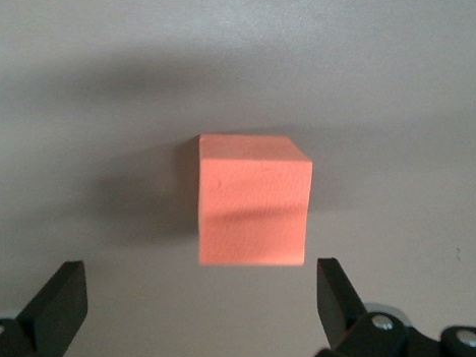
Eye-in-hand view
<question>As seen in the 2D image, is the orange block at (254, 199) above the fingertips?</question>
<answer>yes</answer>
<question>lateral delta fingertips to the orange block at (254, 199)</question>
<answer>2.6cm to the right</answer>
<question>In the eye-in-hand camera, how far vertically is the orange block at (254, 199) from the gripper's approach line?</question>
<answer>1.3cm up</answer>
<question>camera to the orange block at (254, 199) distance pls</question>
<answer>21.3cm</answer>
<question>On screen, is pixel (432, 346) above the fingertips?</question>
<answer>no</answer>
